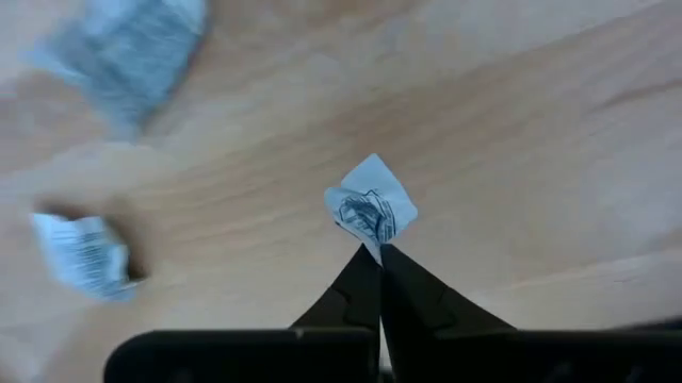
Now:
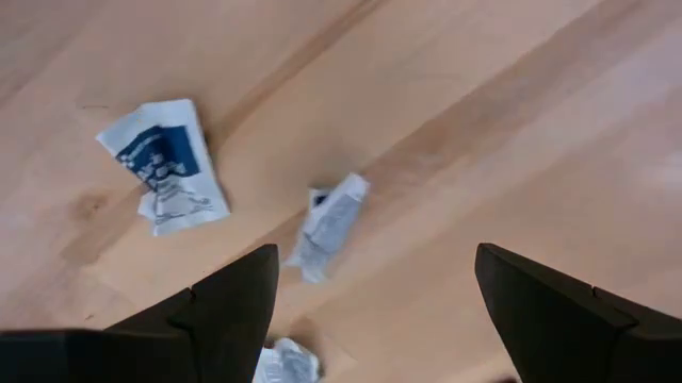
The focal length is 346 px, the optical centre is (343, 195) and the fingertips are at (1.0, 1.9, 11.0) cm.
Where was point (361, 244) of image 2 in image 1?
[195, 105]
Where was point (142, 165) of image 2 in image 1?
out of view
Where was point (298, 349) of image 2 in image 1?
[102, 231]
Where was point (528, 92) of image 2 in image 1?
out of view
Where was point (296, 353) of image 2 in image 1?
[96, 235]
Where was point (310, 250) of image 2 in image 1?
[98, 71]
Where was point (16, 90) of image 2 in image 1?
out of view
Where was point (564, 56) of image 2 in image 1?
out of view
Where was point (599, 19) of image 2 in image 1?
out of view
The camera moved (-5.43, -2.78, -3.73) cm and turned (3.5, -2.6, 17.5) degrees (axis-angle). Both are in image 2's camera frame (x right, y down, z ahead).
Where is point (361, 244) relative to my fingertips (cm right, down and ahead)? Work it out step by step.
Same point in image 1: (195, 105)
Lens distortion: small
Without the rotation = (195, 105) rotated by (-3.5, 2.6, -17.5) degrees = (198, 173)
Parallax in x = 198 - 361 = -163 px
Pixels from centre = 198 - 343 = -145 px
Depth = (focal length × move right - pixels from centre × move ahead) / parallax = (346 × (-5.43) - (-145) × (-3.73)) / (-163) = (-1878.78 - 540.85) / (-163) = -2419.63 / (-163) = 14.8 cm
Right of the camera = (x - centre x) × depth / focal length = (361 - 343) × 14.8 / 346 = 0.8 cm
Down from the camera = (y - centre y) × depth / focal length = (244 - 195) × 14.8 / 346 = 2.1 cm
From the fingertips = (right, down, depth) - fingertips = (0.8, 2.1, 14.8) - (1.0, 1.9, 11.0) = (-0.2, 0.2, 3.8) cm
Would the fingertips close on that exact spot? no
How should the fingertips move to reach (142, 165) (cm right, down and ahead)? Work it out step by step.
Same point in image 1: out of view, so can't triangulate
Depth by eye ≈ 11.5 cm
Right of the camera = (x - centre x) × depth / focal length = (142 - 343) × 11.5 / 346 = -6.7 cm
Down from the camera = (y - centre y) × depth / focal length = (165 - 195) × 11.5 / 346 = -1.0 cm
From the fingertips = (right, down, depth) - fingertips = (-6.7, -1.0, 11.5) - (1.0, 1.9, 11.0) = (-7.7, -2.9, 0.5) cm
Would the fingertips close on that exact spot? no
